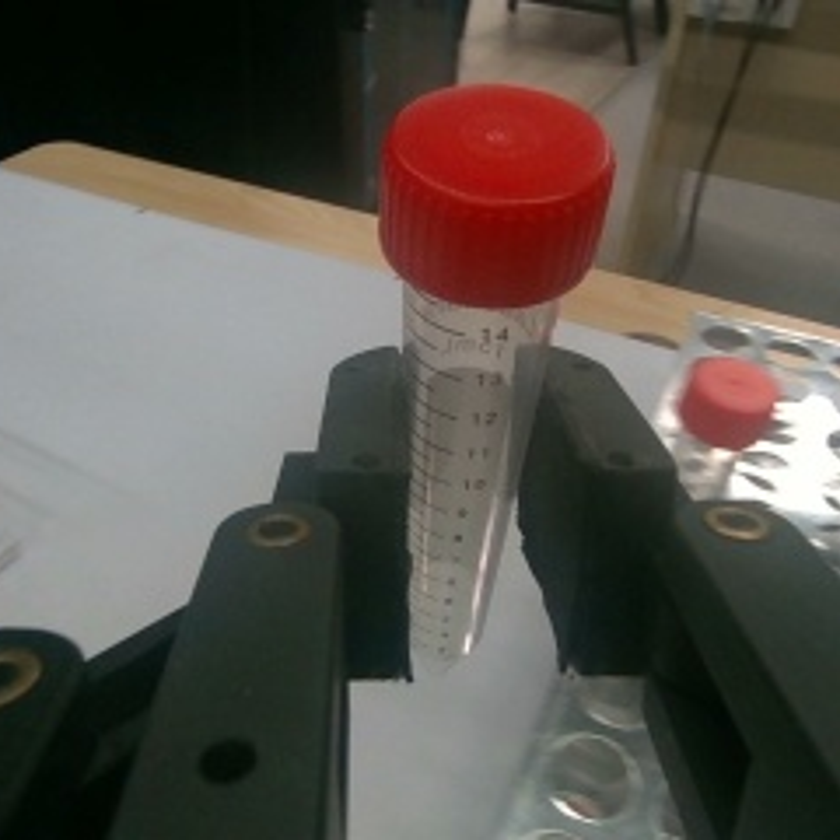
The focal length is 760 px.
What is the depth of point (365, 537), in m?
0.08
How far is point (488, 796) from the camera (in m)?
0.23
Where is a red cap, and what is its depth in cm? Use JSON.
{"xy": [498, 159], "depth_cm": 6.3}
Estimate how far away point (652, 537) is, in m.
0.08
